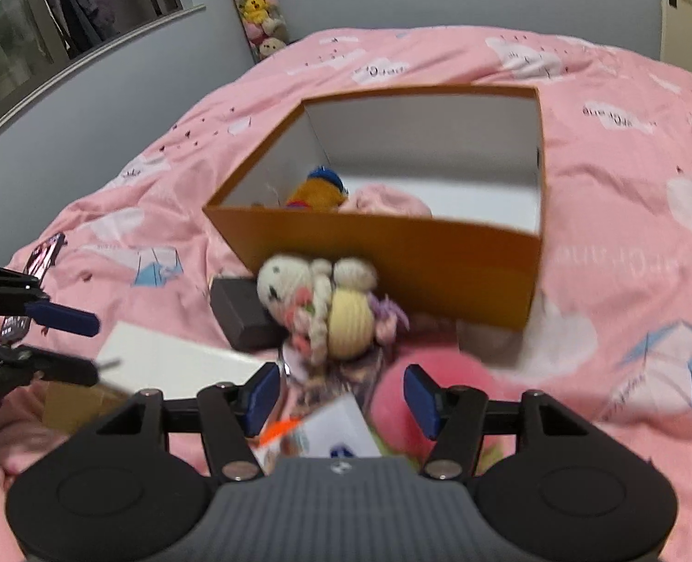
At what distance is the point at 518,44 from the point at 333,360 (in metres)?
0.841

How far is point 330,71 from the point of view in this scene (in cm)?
72.5

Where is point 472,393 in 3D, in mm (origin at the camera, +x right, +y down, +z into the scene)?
(37, 33, 94)

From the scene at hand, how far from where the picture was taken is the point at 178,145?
2.085 feet

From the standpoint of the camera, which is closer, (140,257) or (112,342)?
(112,342)

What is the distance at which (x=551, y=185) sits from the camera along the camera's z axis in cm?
32.0

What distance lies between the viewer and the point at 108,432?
0.061 metres

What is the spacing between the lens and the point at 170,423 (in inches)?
3.23

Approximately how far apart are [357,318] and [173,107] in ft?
6.037

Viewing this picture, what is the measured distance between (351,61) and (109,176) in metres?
1.225

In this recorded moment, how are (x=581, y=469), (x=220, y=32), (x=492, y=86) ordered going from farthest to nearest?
(x=220, y=32) → (x=492, y=86) → (x=581, y=469)

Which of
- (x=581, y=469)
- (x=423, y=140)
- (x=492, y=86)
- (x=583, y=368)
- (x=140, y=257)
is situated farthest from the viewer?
(x=423, y=140)

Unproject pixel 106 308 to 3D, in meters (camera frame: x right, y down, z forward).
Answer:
(-0.222, 0.024, 0.265)

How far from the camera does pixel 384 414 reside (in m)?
0.190

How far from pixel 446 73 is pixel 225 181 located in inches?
19.46

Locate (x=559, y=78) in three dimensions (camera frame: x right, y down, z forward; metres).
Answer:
(0.495, -0.472, 0.585)

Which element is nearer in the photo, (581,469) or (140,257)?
(581,469)

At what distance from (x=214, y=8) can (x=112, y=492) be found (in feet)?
7.879

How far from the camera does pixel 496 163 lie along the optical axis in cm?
37.3

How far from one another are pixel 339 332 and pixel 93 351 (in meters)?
0.212

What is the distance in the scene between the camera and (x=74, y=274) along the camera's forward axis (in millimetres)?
283

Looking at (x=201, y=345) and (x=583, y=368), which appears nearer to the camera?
(x=583, y=368)

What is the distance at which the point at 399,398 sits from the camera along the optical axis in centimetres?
18.9
